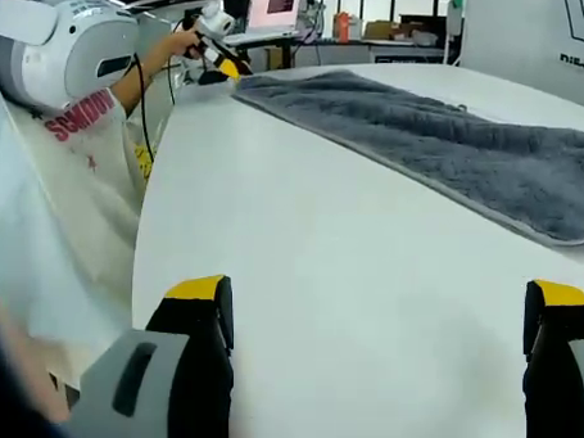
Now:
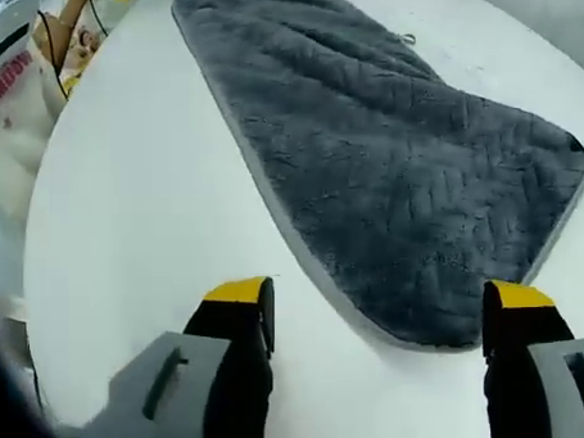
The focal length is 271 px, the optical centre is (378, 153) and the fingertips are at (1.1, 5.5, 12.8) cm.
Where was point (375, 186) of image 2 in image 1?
[517, 184]
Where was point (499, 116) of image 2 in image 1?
[555, 135]
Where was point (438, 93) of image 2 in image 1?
[517, 129]
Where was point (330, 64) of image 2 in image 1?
[444, 122]
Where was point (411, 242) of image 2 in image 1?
[554, 202]
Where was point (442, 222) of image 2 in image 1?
[560, 193]
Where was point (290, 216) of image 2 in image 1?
[487, 205]
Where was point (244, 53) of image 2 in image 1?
[359, 123]
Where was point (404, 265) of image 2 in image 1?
[559, 213]
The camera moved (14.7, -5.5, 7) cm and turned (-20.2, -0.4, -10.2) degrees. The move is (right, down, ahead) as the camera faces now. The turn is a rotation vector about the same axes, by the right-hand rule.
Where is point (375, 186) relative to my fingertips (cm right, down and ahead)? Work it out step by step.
Same point in image 1: (517, 184)
Lens distortion: too large to triangulate
Depth ≈ 18.1 cm
Right of the camera = (x - centre x) · depth / focal length = (375 - 378) · 18.1 / 271 = -0.2 cm
Down from the camera = (y - centre y) · depth / focal length = (186 - 153) · 18.1 / 271 = 2.2 cm
From the fingertips = (right, down, depth) - fingertips = (-0.2, 2.2, 18.1) - (1.1, 5.5, 12.8) = (-1.3, -3.3, 5.3) cm
Between the fingers? no
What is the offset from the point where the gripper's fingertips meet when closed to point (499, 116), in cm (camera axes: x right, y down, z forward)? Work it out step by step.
Same point in image 1: (555, 135)
Lens distortion: too large to triangulate
Depth ≈ 22.2 cm
Right of the camera ≈ 10.8 cm
Down from the camera ≈ -3.3 cm
From the fingertips = (right, down, depth) - fingertips = (10.8, -3.3, 22.2) - (1.1, 5.5, 12.8) = (9.7, -8.8, 9.4) cm
Between the fingers? no
